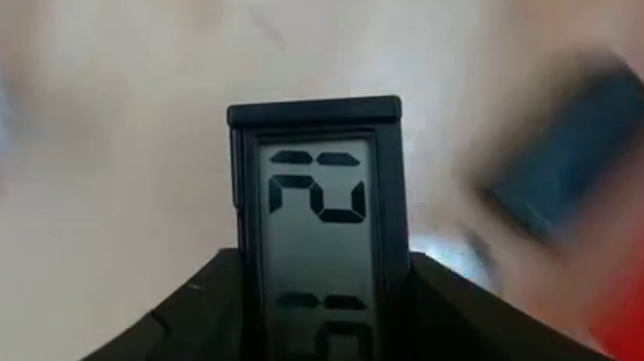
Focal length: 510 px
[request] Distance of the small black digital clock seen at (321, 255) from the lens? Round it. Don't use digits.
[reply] nine centimetres
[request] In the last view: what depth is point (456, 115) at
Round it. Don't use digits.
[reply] nineteen centimetres
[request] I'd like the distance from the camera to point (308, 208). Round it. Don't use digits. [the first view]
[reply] nine centimetres
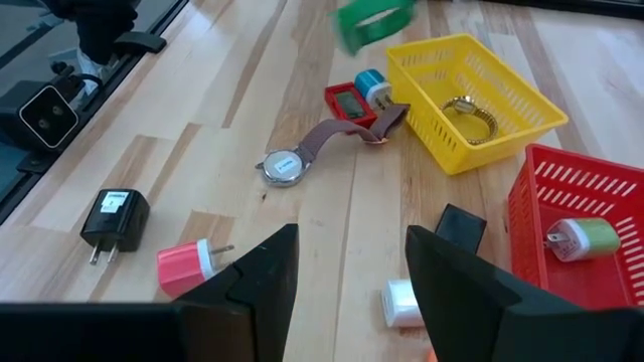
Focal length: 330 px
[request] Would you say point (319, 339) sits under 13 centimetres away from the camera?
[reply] no
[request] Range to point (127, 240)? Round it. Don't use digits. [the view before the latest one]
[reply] seventeen centimetres
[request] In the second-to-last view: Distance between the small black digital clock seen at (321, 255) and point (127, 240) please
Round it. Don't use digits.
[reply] ten centimetres
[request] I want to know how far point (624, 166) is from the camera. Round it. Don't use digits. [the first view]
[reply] nineteen centimetres
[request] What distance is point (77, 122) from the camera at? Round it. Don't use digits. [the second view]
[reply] thirty-one centimetres
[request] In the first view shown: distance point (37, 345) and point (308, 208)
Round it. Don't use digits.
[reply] thirteen centimetres
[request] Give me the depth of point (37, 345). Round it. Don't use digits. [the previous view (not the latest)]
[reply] seventeen centimetres
